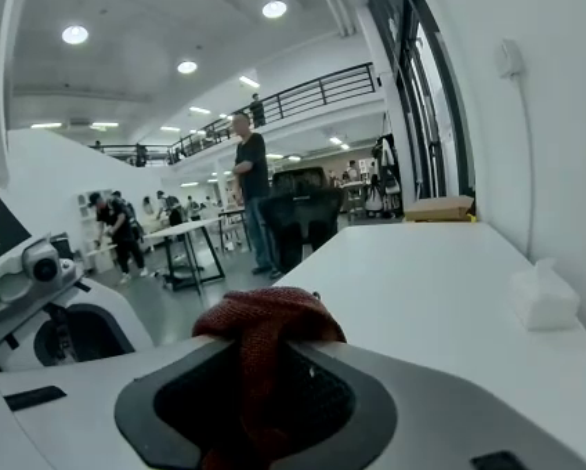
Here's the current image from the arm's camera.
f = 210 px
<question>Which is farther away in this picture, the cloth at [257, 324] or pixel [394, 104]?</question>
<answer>pixel [394, 104]</answer>
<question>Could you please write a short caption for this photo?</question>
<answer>A wrist camera's view across a busy, bright workspace with white tables and people at work.</answer>
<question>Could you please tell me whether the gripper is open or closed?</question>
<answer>The gripper appears to be closed on a reddish-brown fabric item.</answer>
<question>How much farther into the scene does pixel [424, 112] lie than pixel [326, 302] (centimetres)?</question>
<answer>191.1</answer>
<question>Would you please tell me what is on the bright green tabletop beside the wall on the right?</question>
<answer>The tabletop is actually white; it holds a white tissue-box-like item and a cardboard box.</answer>
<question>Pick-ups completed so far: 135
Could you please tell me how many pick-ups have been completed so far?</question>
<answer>135 pick-ups</answer>
